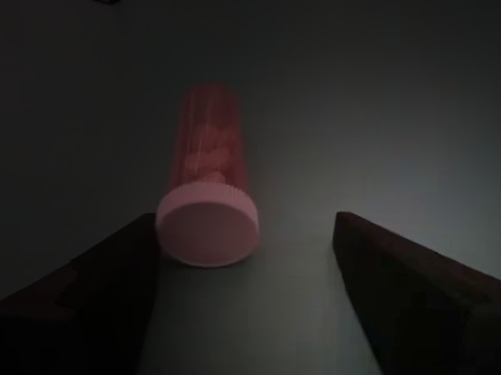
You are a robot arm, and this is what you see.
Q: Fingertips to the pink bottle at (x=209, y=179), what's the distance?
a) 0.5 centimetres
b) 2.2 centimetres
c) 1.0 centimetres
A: b
